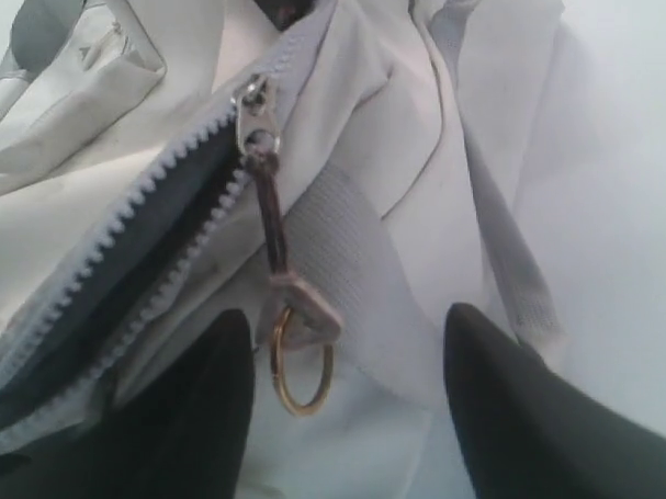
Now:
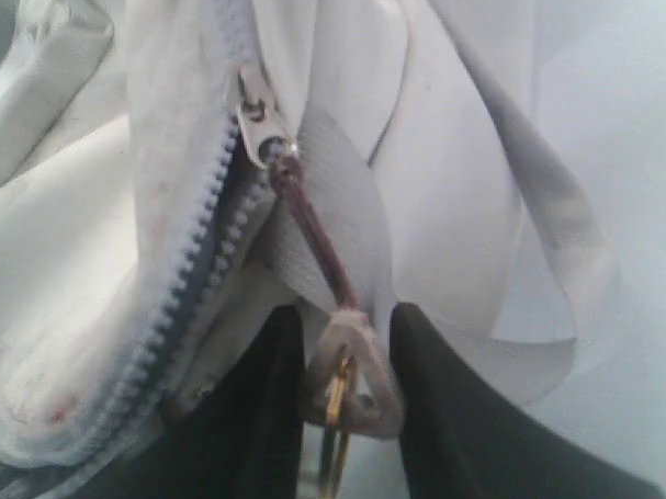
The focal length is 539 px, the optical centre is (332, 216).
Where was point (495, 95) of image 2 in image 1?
[497, 245]
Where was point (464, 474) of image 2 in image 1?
on the gripper
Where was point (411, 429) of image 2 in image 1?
on the gripper
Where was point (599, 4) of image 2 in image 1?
[593, 194]
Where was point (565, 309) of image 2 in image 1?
hidden
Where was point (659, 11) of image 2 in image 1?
[640, 215]
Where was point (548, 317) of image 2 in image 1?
hidden
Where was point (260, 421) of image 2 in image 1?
on the gripper
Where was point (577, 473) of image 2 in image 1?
on the gripper
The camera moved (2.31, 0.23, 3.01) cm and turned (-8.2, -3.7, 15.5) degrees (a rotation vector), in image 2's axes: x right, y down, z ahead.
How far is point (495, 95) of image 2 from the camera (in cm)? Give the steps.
Match in image 1: (497, 245)
Lens distortion: small
With the camera's turn undone = (497, 245) rotated by (8.2, 3.7, -15.5) degrees = (528, 117)
Disparity in x = 528 - 495 = 33 px
Pixels from centre = 528 - 332 = 196 px
Depth = (focal length · move right - pixels from centre · move ahead) / disparity = (539 · 2.31 - 196 · 3.01) / 33 = (1245.09 - 589.96) / 33 = 655.13 / 33 = 19.9 cm
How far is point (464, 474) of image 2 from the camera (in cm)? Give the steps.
Match in image 1: it moves with the camera, so can't triangulate
Depth by eye ≈ 6.0 cm
